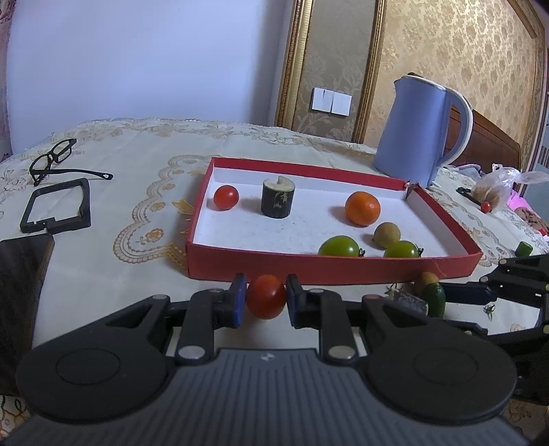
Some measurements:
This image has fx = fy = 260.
Relative to the camera, is the red tray located at (329, 266) nearer than the blue kettle located at (417, 132)?
A. Yes
B. No

A

Relative to the camera, is point (270, 286) nearer than the small tan fruit located at (387, 234)?
A. No
B. Yes

B

Relative to the camera, is the red cherry tomato located at (266, 296) nearer than point (425, 163)?
A. Yes
B. No

A

Relative to the camera, is point (205, 18) nearer than point (468, 159)?
A. No
B. Yes

B

